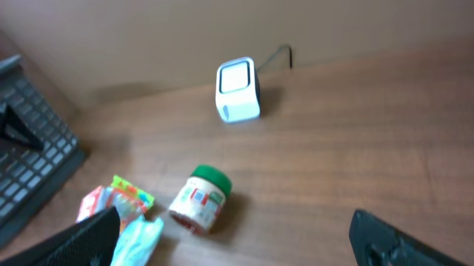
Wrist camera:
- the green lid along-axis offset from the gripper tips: 22.8 cm.
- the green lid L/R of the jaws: Left.
